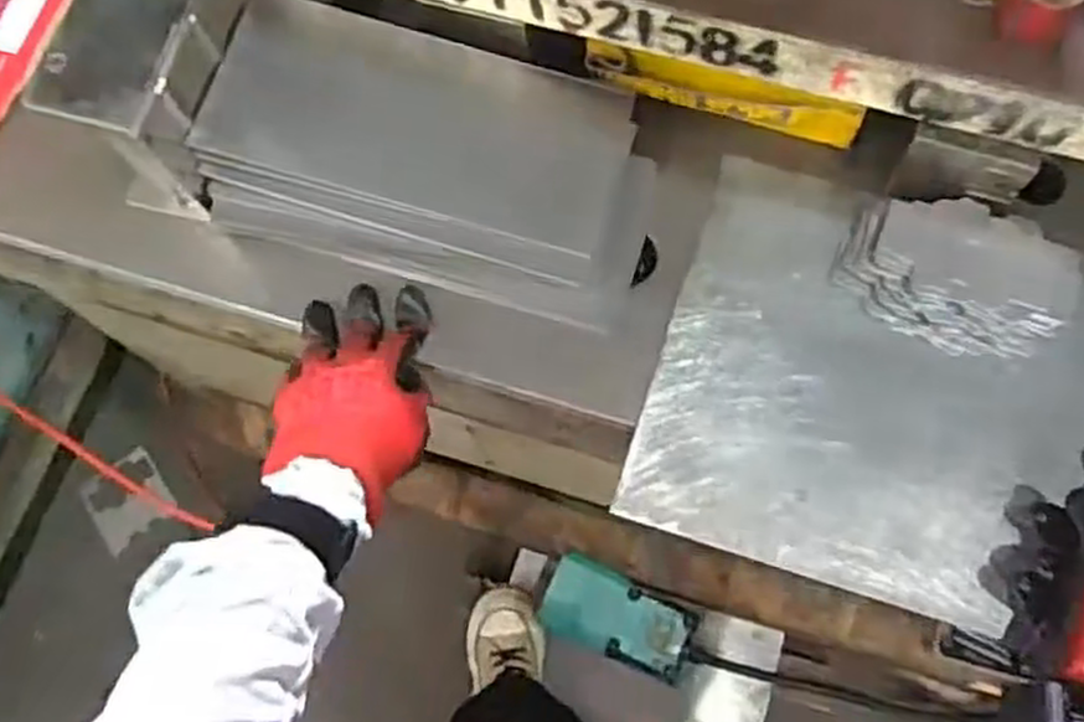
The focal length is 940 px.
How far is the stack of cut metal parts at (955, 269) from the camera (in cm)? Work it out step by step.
Endpoints: (841, 240), (1069, 321)
Physical size ≈ 15.5 cm
Size in pixels = √((1069 − 841)² + (321 − 240)²) = 242 px
Depth = focal length × physical size ÷ size in pixels = 940 × 15.5 ÷ 242 = 60.2 cm
